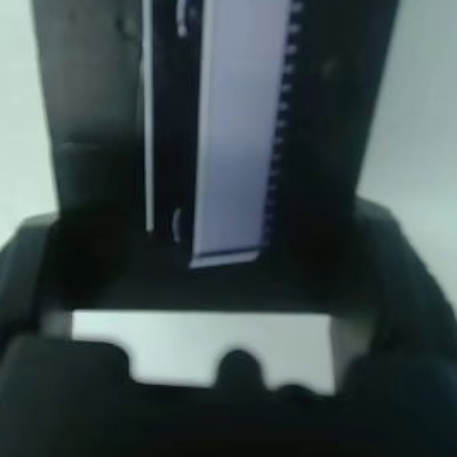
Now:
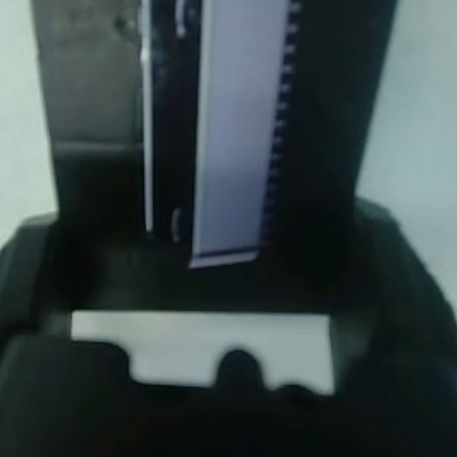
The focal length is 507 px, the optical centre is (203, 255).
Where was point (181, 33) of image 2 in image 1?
moved
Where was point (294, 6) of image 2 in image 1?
moved
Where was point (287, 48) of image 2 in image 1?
moved
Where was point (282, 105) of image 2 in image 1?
moved
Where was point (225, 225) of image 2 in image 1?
moved
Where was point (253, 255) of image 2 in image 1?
moved
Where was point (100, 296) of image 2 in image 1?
on the gripper
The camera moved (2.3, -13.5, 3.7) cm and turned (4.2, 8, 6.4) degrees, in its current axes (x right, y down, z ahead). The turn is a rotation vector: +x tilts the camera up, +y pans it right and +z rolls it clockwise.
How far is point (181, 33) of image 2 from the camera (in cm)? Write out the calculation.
Match in image 1: it moved, so can't triangulate
Estimated depth ≈ 7.9 cm
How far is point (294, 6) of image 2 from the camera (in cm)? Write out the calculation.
Match in image 1: it moved, so can't triangulate
Estimated depth ≈ 7.8 cm
